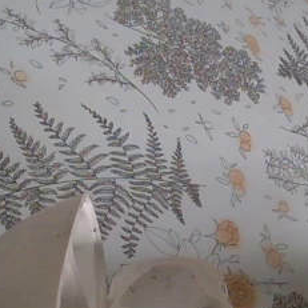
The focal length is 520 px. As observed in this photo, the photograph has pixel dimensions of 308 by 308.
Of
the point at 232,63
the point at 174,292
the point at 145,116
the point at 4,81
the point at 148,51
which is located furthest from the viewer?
the point at 232,63

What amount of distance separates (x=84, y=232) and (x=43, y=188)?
0.215 metres

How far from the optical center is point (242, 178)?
364mm

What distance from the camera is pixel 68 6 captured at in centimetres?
35.8

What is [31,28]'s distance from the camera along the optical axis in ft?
1.099

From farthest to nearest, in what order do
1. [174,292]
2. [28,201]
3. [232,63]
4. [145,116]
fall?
[232,63], [145,116], [28,201], [174,292]

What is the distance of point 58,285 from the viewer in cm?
6.2

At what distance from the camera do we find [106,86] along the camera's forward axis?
1.123ft

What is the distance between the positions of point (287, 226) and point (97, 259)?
0.980 feet

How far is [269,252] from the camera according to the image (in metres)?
0.346

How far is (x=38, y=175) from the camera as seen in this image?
292 millimetres

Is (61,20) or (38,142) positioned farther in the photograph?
(61,20)

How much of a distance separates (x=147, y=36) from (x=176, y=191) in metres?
0.119

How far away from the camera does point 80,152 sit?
31.1cm

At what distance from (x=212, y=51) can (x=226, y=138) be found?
7.6cm

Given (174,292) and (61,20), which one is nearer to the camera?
(174,292)

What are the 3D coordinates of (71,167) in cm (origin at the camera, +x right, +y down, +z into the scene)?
(-4.8, 0.8, 30.4)

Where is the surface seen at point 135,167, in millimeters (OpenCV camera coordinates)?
(-11, 9, 325)

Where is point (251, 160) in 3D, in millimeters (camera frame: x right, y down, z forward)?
(71, 5, 376)

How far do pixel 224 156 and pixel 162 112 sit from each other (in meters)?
0.054

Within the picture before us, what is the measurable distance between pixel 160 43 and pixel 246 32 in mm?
91

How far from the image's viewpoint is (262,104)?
40.8 cm

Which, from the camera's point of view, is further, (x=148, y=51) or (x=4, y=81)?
(x=148, y=51)
